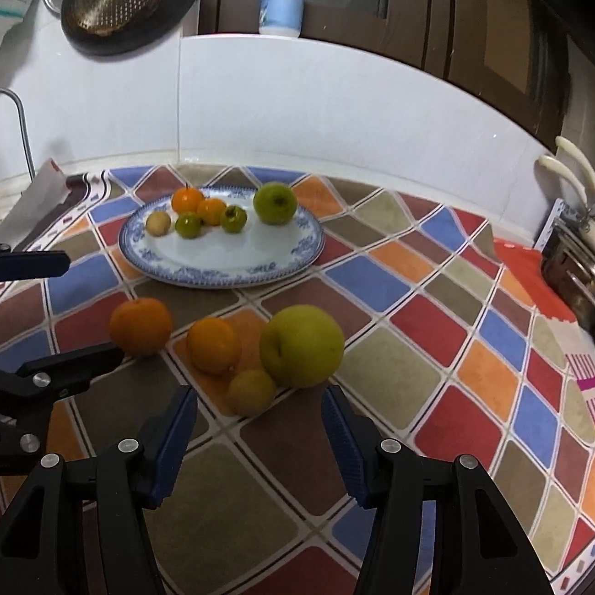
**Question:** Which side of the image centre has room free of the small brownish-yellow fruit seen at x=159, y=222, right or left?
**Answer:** right

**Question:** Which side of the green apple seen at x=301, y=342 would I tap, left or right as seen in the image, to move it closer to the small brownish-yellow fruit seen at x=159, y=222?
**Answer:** right

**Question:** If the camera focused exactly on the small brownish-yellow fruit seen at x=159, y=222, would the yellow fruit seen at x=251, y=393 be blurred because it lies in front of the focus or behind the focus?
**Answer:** in front of the focus

